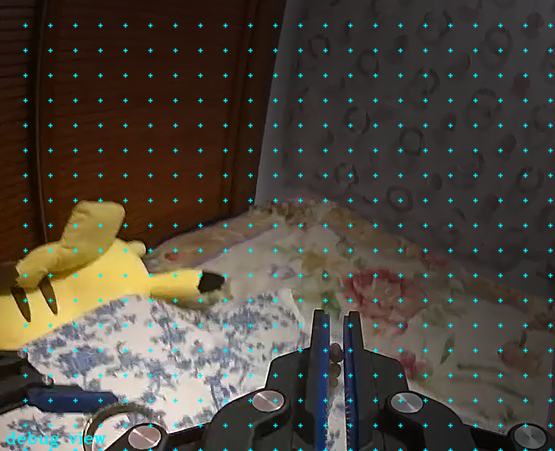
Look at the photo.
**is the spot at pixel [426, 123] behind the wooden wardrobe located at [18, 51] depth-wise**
yes

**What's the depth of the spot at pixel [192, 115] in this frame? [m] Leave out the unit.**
1.17

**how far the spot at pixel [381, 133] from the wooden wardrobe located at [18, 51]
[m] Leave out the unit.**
1.78

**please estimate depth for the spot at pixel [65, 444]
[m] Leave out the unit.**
0.31

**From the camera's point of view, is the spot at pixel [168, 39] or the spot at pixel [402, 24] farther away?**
spot at pixel [402, 24]

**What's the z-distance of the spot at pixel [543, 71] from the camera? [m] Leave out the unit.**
1.46

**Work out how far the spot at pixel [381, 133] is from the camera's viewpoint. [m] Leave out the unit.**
2.03

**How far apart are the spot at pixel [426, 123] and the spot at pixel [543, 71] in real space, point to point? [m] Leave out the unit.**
0.67

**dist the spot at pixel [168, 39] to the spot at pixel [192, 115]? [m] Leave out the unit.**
0.26

